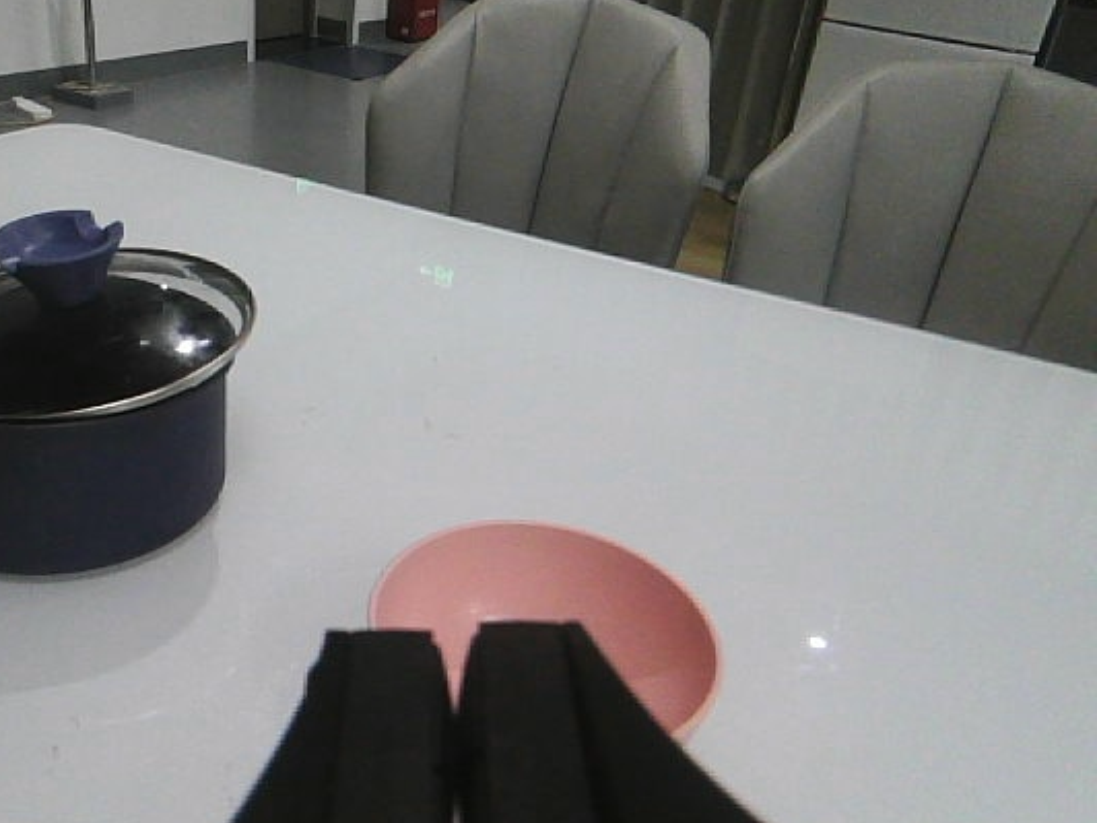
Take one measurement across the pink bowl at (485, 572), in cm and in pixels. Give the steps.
Real size: about 13.5 cm
Edges: (375, 584), (715, 650)
Size in pixels = sqrt((715 - 375)^2 + (650 - 584)^2) = 346 px
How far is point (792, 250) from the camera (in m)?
1.233
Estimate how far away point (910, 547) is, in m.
0.569
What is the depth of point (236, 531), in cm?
51.9
